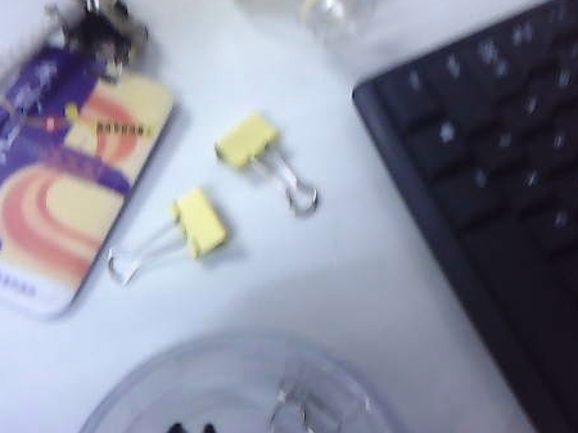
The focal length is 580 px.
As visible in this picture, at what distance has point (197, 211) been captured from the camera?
238 mm

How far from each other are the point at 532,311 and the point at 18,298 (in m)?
0.20

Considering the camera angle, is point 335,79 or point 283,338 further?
point 335,79

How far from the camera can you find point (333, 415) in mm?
222

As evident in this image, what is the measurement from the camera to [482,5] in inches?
12.31

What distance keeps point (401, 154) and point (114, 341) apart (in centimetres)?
14.0

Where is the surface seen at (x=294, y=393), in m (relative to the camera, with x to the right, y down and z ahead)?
(0.002, 0.067, 0.223)

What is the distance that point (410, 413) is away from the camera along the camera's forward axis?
0.743 feet

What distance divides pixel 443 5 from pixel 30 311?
24.9 centimetres

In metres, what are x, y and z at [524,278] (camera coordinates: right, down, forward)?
(0.090, 0.023, 0.231)

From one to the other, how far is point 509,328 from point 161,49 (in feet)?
0.64

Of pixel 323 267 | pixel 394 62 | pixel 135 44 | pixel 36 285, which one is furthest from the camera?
pixel 394 62

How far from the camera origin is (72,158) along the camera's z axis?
0.793 feet

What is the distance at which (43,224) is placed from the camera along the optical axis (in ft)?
0.76

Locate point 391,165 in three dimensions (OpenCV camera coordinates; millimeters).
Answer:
(44, -22, 257)

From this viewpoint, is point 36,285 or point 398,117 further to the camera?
point 398,117

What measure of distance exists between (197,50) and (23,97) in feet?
0.27

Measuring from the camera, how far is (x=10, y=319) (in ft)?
0.73

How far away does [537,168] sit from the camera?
246mm

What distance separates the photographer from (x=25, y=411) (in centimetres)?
21.0

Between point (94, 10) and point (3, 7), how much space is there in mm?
59

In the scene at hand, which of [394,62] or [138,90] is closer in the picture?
[138,90]

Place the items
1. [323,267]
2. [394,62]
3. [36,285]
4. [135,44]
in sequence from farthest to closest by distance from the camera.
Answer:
[394,62] → [135,44] → [323,267] → [36,285]
